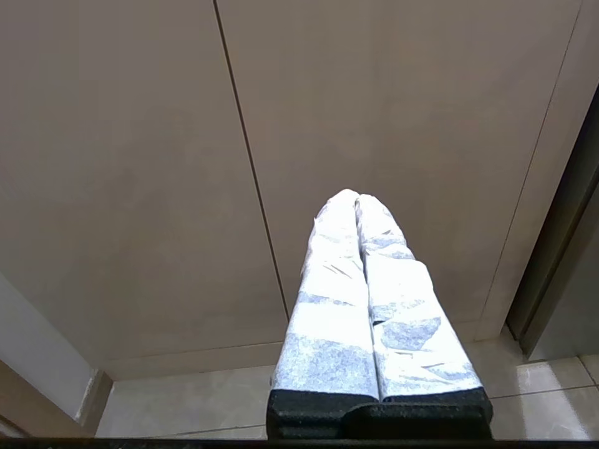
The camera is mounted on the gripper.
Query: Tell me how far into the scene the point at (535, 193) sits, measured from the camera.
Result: Close to 0.705 m.
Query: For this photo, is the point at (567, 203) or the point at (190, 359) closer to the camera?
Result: The point at (567, 203), by the look of it.
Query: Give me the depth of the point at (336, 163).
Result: Approximately 0.650 m.
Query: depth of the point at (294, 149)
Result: About 0.631 m from the camera.
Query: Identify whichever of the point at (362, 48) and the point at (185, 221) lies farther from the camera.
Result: The point at (185, 221) is more distant.
